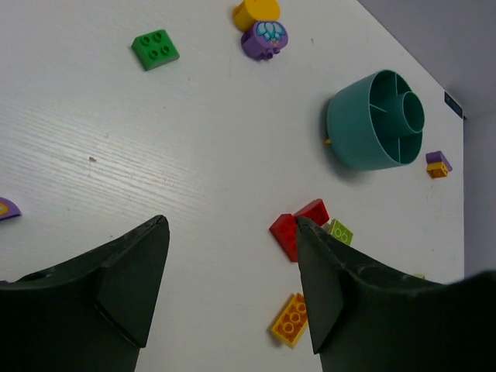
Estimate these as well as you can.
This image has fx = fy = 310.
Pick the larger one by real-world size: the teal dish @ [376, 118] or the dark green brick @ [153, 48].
the teal dish
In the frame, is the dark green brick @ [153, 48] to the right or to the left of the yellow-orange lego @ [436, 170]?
left
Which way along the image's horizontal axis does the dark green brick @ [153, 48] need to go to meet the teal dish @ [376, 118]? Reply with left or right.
right
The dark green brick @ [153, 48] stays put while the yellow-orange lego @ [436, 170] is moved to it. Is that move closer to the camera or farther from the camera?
closer
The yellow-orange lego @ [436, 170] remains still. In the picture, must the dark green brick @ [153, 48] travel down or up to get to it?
down
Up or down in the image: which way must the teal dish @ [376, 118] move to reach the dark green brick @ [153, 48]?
up
